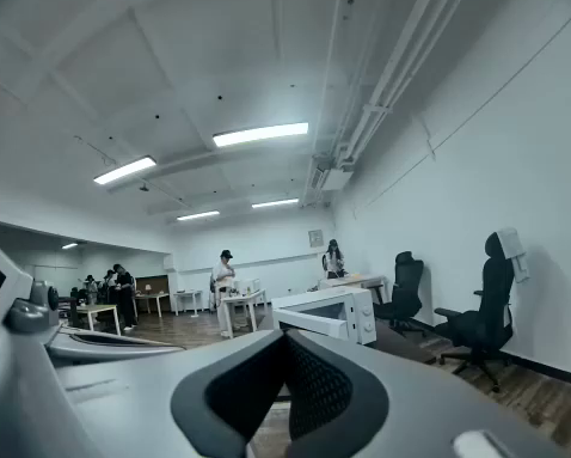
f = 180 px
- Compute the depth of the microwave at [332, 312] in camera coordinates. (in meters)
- Maybe 0.8 metres.
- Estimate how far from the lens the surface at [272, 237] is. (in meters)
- Depth: 5.7 metres.
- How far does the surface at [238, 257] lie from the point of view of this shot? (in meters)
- It's roughly 5.6 metres from the lens.
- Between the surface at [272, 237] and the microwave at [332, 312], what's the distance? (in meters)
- About 5.0 metres.
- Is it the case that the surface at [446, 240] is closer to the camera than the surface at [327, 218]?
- Yep.
